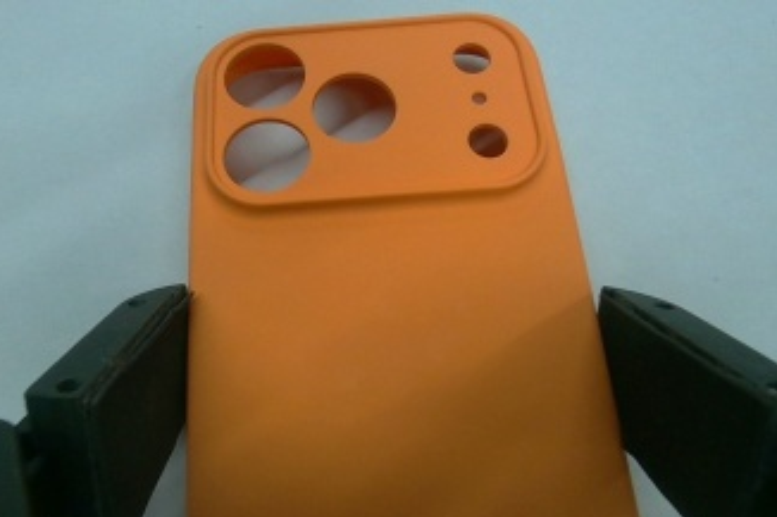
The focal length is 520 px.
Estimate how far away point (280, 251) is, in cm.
8.8
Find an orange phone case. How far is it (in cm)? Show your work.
Pixel: (403, 434)
Edge pixels: (194, 293), (589, 293)
Size in the image = 589 - 194 = 395 px
Actual size ~ 6.6 cm
Depth = focal length * actual size / size in the image = 520 * 6.6 / 395 = 8.7 cm
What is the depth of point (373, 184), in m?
0.090
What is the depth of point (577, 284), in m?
0.086
